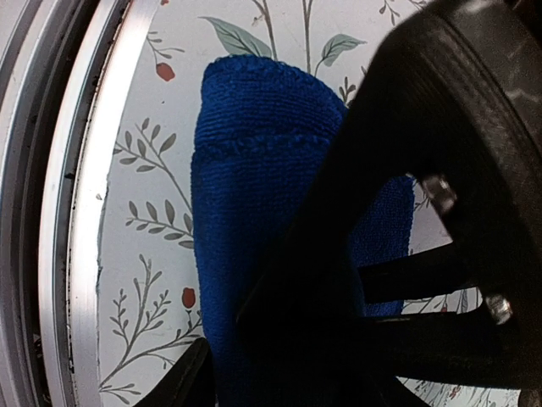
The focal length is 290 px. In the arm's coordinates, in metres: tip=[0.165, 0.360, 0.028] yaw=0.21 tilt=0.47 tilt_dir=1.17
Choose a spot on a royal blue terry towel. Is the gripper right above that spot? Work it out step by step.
Royal blue terry towel: pixel (269, 120)
Spot straight below the gripper: (276, 349)
Gap right in the image ≈ -0.006 m
Gap up in the image ≈ 0.073 m
Image right, in the arm's axes = (cos(yaw), sin(yaw)) = (cos(0.21), sin(0.21)) = (0.978, 0.208)
Image up, in the arm's axes = (-sin(yaw), cos(yaw)) = (-0.208, 0.978)
Move = gap right × image right + gap up × image up = -0.006 × (0.978, 0.208) + 0.073 × (-0.208, 0.978) = (-0.021, 0.070) m
New position = tip + move = (0.165, 0.360) + (-0.021, 0.070) = (0.144, 0.430) m
Length of the move = √((-0.021)² + 0.070²) = 0.073 m
Lined up (within 0.02 m)? 0.073 ≥ 0.02, so no
